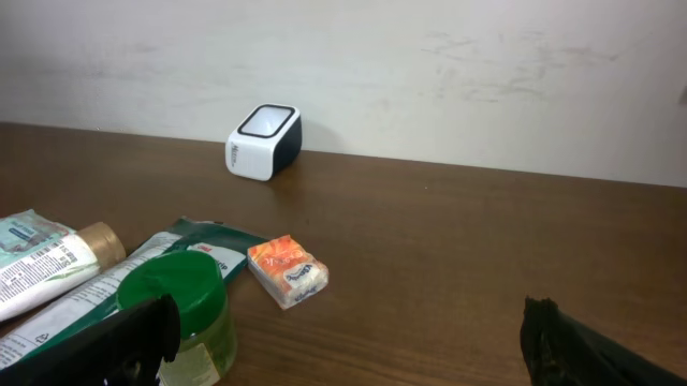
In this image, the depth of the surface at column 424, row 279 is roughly 357 millimeters.
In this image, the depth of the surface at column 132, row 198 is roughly 500 millimeters.
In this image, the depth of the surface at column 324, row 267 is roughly 339 millimeters.
